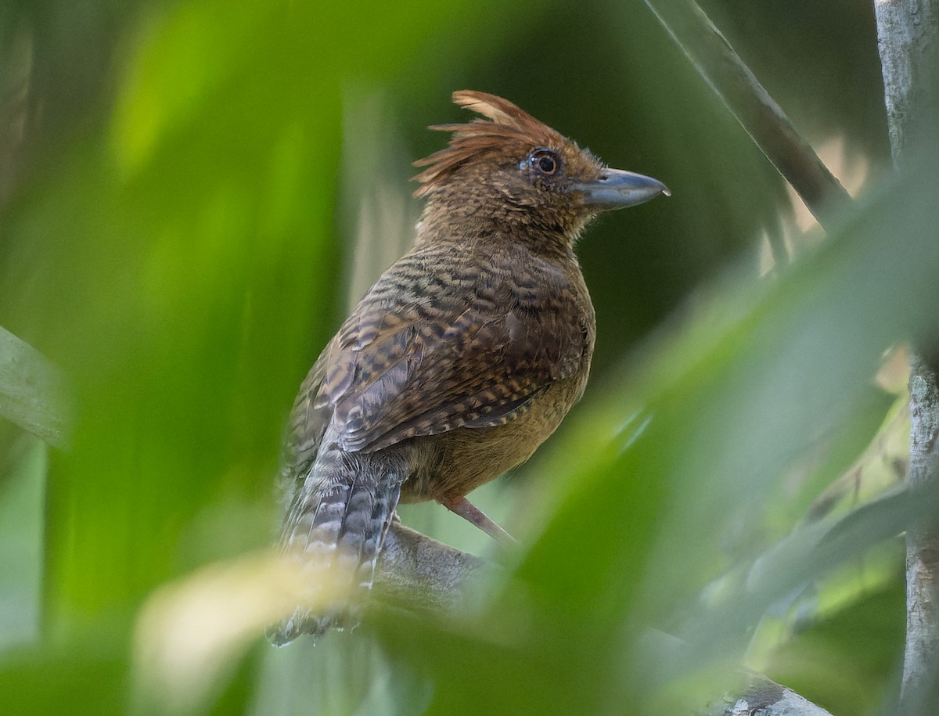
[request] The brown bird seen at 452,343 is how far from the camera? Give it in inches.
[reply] Estimated at 17.2 inches.
